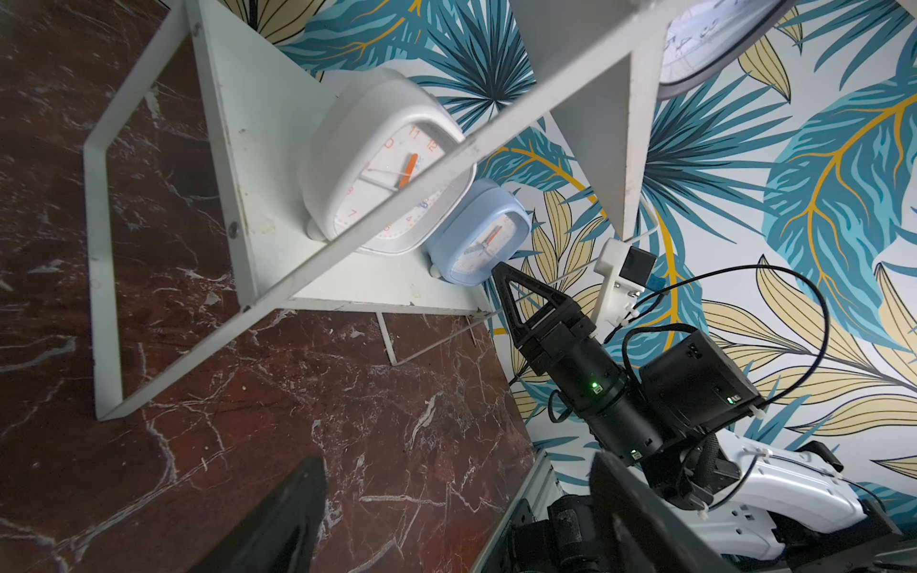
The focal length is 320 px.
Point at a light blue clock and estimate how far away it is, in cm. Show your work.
Pixel: (485, 229)
Opposite edges: (444, 279), (512, 195)
Size in the image = sqrt((512 - 444)**2 + (279 - 195)**2) = 108 px
Real size ~ 9.3 cm
Depth = focal length * real size / size in the image = 320 * 9.3 / 108 = 27.6 cm
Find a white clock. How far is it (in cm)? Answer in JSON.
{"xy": [387, 130], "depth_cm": 14.9}
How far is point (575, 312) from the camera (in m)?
0.280
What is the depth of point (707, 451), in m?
0.288
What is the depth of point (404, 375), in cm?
46.3
